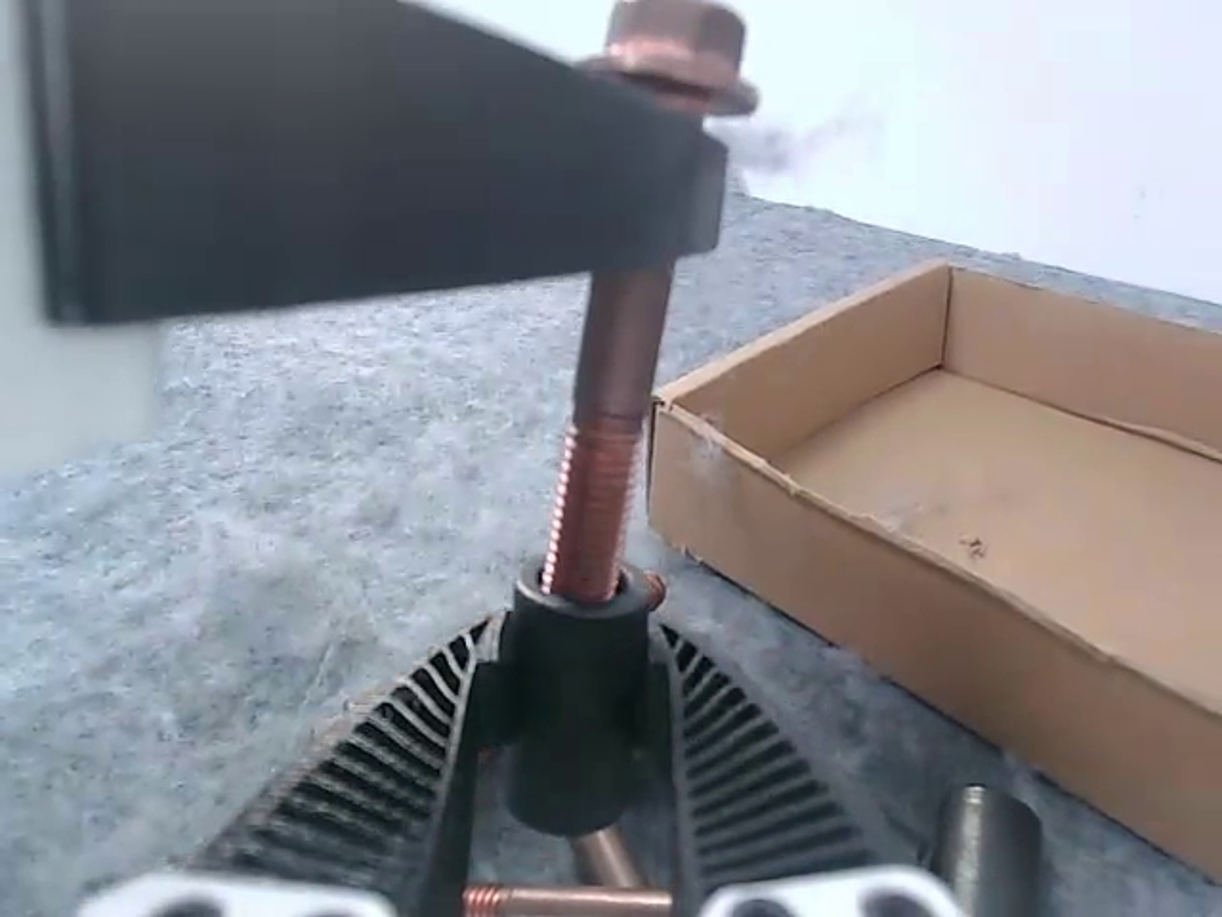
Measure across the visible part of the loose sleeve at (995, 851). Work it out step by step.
Actual size: about 1.8 cm
Edges: (942, 851), (1041, 851)
Apparent size = 1041 - 942 = 99 px
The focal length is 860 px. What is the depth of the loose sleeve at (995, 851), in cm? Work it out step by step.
Distance = focal length * actual size / apparent size = 860 * 1.8 / 99 = 15.6 cm
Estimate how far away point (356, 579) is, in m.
0.237
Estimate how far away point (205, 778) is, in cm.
18.5
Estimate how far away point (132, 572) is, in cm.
24.1
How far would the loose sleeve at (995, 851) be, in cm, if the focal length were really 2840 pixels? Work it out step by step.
Distance = focal length * actual size / apparent size = 2840 * 1.8 / 99 = 51.6 cm
